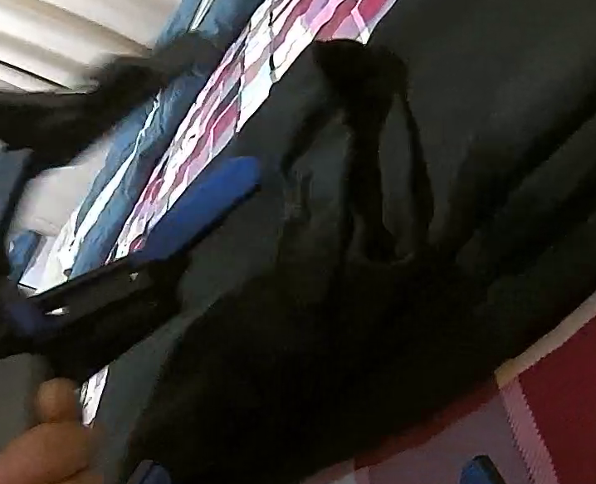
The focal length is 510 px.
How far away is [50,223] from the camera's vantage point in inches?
87.45

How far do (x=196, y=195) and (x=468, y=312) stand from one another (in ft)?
0.36

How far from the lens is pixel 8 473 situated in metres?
0.12

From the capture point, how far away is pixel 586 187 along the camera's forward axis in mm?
118

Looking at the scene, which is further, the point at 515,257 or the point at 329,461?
the point at 329,461

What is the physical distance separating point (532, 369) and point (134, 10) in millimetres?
1857

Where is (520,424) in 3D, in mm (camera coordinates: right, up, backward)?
(62, -49, -127)

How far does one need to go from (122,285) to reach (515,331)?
139 millimetres

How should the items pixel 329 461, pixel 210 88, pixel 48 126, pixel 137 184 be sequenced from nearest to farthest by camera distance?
pixel 48 126
pixel 329 461
pixel 210 88
pixel 137 184

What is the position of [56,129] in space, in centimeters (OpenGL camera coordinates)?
(-6.6, 3.3, -12.8)

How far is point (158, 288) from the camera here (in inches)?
7.67

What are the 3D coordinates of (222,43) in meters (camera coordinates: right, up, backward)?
(-0.147, 0.394, -0.950)

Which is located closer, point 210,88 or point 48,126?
point 48,126

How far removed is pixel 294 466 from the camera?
203mm

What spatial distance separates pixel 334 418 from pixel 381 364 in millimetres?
31

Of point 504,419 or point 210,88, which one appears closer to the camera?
point 504,419

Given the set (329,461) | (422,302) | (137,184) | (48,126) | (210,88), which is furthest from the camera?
(137,184)

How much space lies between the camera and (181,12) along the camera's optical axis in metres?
1.02

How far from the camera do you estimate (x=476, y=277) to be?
14.8cm

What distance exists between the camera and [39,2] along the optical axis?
155.1 centimetres

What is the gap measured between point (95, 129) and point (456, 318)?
4.77 inches

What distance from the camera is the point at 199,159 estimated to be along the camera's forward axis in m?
0.70

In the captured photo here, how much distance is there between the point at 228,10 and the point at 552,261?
0.94 metres
